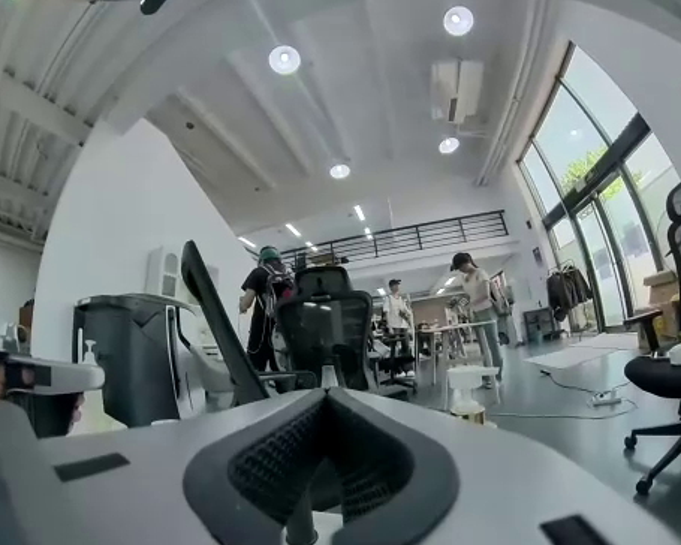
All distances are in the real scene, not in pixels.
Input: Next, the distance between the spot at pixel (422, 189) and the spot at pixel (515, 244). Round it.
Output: 289 centimetres
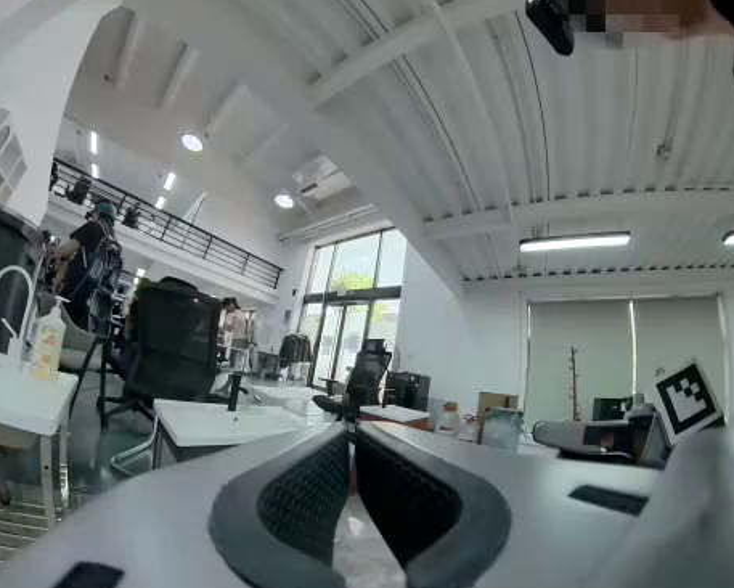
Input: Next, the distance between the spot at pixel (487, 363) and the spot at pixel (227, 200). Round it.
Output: 746 centimetres
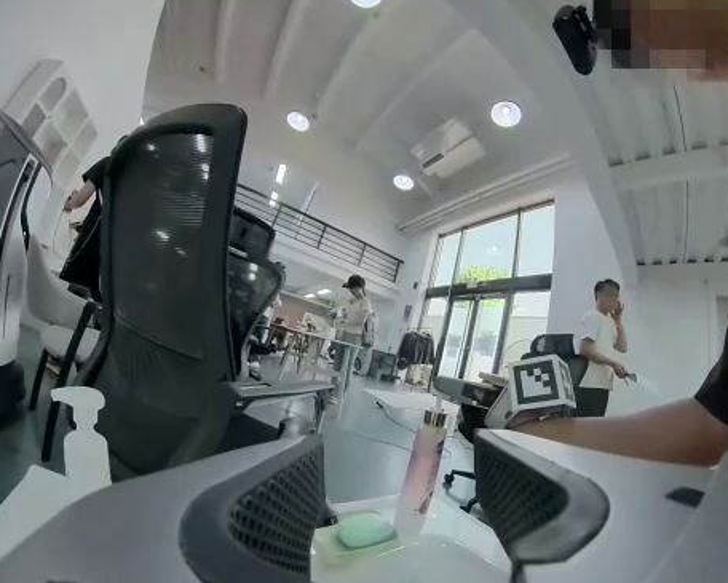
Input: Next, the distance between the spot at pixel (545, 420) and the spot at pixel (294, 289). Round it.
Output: 679 centimetres
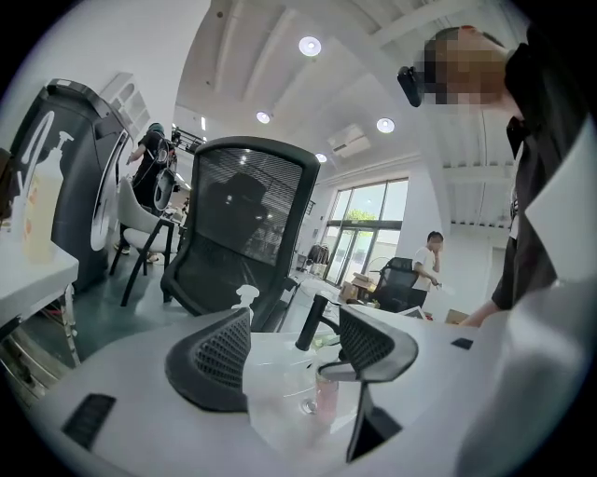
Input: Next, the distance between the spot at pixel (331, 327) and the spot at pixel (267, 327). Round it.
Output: 21 centimetres
